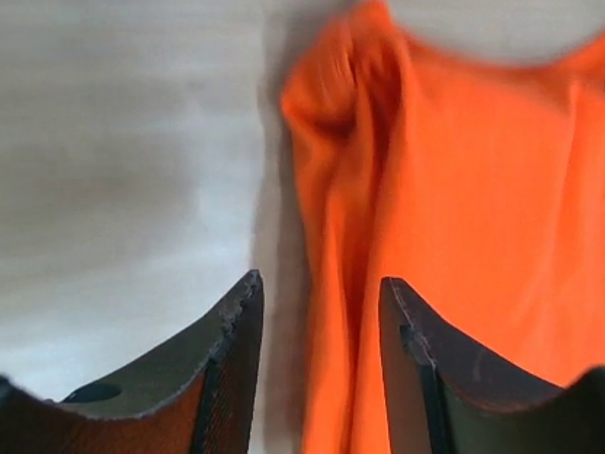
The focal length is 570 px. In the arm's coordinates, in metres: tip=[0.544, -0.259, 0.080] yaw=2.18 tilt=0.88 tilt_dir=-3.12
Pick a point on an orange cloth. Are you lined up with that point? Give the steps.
Orange cloth: at (518, 189)
Spot straight below the gripper: (227, 240)
Error right in the image: about 0.119 m
Error up in the image: about 0.012 m
Image right, in the arm's axes = (cos(yaw), sin(yaw)) = (cos(2.18), sin(2.18)) = (-0.572, 0.820)
Image up, in the arm's axes = (-sin(yaw), cos(yaw)) = (-0.820, -0.572)
Move = error right * image right + error up * image up = 0.119 * (-0.572, 0.820) + 0.012 * (-0.820, -0.572) = (-0.078, 0.091) m
Target = tip + move = (0.544, -0.259) + (-0.078, 0.091) = (0.466, -0.168) m
Distance to move = sqrt((-0.078)^2 + 0.091^2) = 0.120 m
Lined up (within 0.02 m)? 0.120 >= 0.02, so no
